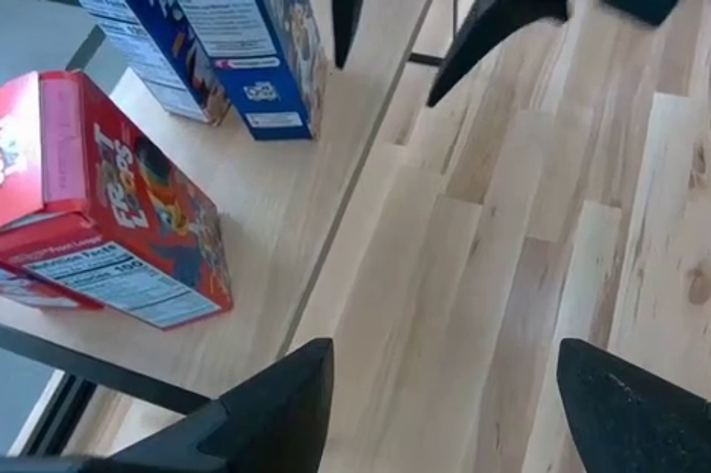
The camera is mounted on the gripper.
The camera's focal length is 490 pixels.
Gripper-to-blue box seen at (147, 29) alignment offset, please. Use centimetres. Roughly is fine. Left: 15 cm, up: 9 cm.
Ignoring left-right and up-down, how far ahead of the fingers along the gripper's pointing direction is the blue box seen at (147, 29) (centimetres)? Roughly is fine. About 19 cm.
